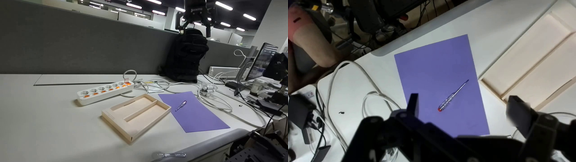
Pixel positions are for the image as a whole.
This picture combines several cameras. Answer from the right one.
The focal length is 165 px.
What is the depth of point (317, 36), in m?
0.929
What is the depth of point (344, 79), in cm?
65.4
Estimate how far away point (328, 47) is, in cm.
94.4
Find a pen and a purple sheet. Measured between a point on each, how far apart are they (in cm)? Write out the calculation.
Pen: pixel (449, 98), depth ≈ 54.7 cm
Purple sheet: pixel (432, 79), depth ≈ 55.4 cm
Offset across the image ≈ 8.7 cm
Depth offset = 55.4 - 54.7 = 0.7 cm
Straight-line distance = √(offset across the image² + depth offset²) = √(8.7² + 0.7²) = 8.7 cm
